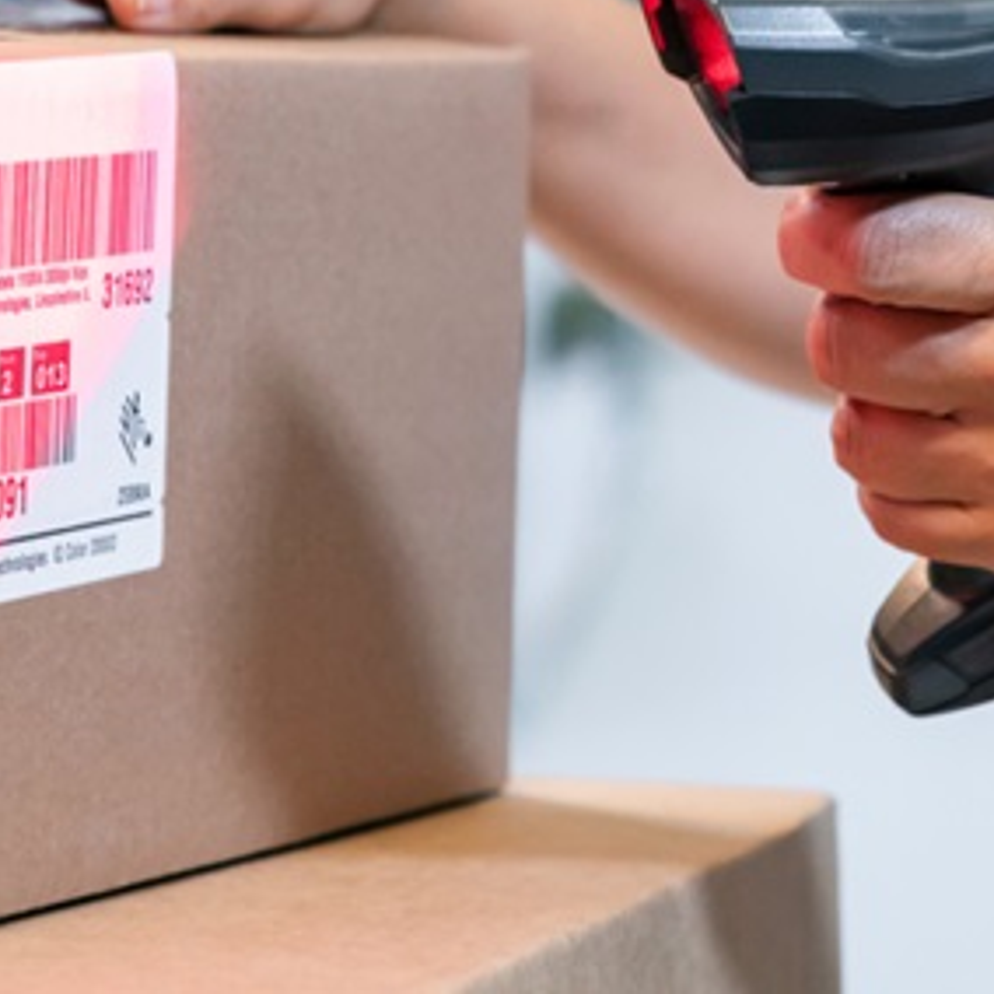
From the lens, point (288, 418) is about 1.018m away.
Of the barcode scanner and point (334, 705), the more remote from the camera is point (334, 705).
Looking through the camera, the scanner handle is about 1.010m away.
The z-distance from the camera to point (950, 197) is 0.915m.
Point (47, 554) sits 0.949m from the camera.
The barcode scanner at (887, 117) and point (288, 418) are 0.206m apart.
